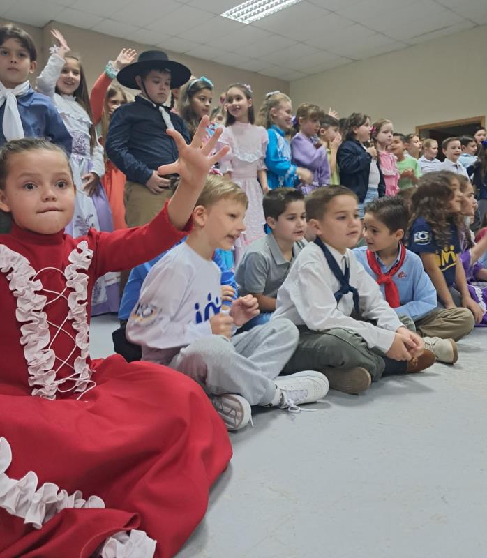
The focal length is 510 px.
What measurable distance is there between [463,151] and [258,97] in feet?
12.2

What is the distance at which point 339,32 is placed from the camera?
21.9 feet

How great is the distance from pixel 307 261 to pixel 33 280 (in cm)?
100

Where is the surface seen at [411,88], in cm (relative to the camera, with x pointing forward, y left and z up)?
(736, -245, 277)

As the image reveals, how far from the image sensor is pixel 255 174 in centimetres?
319

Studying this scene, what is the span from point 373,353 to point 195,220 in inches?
30.2

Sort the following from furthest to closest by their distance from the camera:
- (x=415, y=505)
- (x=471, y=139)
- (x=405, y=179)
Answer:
(x=471, y=139), (x=405, y=179), (x=415, y=505)

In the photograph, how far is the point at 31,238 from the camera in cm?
106

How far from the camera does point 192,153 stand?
1.06 meters

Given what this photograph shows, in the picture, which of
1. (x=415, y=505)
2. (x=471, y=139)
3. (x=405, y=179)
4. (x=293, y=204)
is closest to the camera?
(x=415, y=505)

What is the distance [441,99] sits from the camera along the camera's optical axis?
707 centimetres

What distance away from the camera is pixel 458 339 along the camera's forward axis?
2381 millimetres

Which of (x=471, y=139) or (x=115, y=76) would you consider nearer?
(x=115, y=76)

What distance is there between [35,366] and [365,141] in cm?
360

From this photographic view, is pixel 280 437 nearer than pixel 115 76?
Yes

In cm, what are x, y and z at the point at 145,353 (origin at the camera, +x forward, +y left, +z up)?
(152, 29, -23)

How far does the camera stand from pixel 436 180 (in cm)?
261

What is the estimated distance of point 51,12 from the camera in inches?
219

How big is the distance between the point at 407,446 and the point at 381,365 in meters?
0.55

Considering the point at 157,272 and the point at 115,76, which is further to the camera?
the point at 115,76

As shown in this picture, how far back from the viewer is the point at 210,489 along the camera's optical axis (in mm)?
1048

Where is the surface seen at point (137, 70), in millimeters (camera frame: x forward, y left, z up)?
(2527, 531, 1040)

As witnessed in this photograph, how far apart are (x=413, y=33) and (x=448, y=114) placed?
1.18 metres
